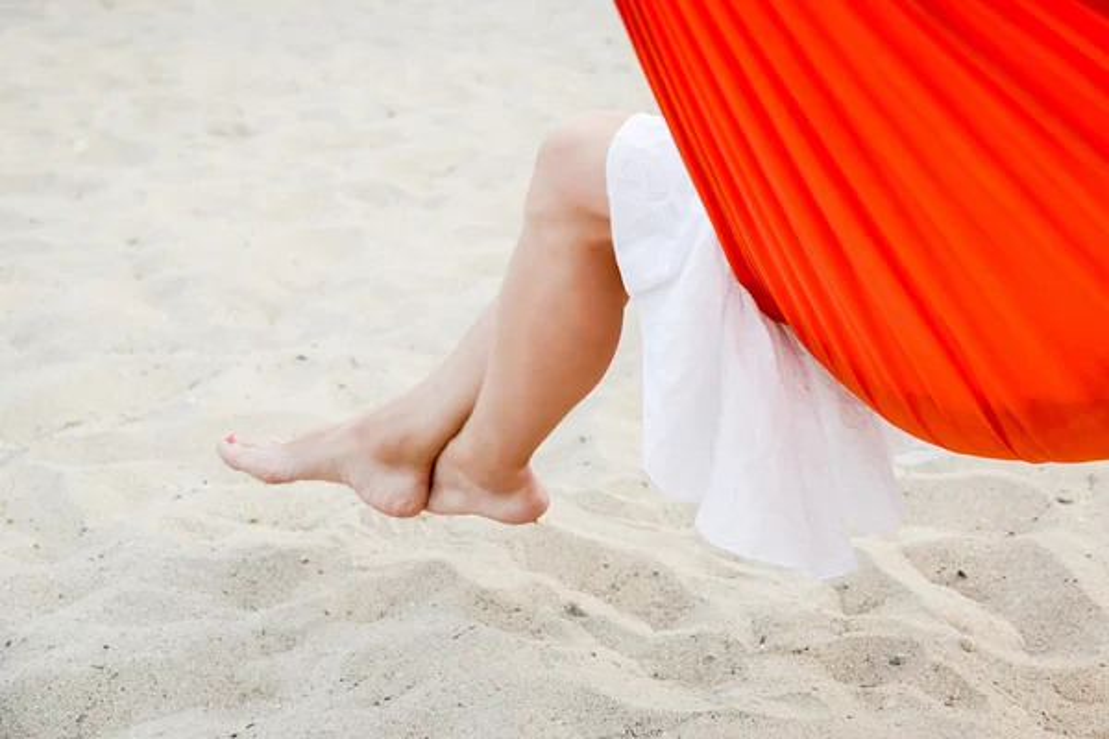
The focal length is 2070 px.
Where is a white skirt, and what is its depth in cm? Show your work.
Pixel: (738, 385)
Endpoints: (612, 145), (838, 573)
Span in pixels = sqrt((838 - 612)^2 + (573 - 145)^2) = 484 px
Physical span: about 48.0 cm
Distance from the camera = focal length * physical span / span in pixels = 2070 * 48.0 / 484 = 205.3 cm
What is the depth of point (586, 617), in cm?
247.5
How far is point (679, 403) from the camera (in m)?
2.030
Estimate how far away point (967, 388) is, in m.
1.929
